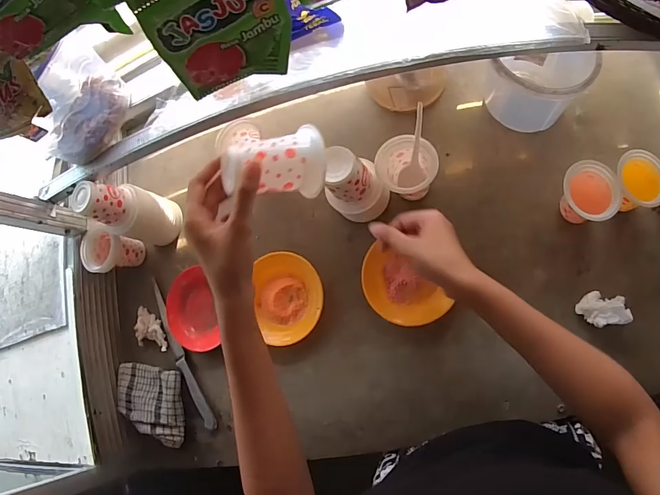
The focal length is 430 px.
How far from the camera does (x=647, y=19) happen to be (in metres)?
0.27

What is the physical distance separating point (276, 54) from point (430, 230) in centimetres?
26.6

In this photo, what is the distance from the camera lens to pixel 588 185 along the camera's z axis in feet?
1.40

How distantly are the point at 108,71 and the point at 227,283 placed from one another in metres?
0.38

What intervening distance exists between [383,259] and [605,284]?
29.4cm

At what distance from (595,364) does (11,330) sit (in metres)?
0.89

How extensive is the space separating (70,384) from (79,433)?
76 millimetres

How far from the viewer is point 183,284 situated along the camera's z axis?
61.7 cm

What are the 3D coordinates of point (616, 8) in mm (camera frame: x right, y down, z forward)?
(248, -238, 288)

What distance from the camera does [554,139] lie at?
517 mm

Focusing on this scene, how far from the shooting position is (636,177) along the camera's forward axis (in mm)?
409

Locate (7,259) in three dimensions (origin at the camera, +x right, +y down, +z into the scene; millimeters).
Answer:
(-641, -8, 671)

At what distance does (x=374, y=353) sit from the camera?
0.53 m

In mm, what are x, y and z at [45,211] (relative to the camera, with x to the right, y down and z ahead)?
(-400, -67, 504)

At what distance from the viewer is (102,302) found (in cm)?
63.3

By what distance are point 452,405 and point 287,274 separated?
278 mm

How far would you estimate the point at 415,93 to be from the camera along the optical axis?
555 millimetres

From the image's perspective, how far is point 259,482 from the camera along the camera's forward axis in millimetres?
348
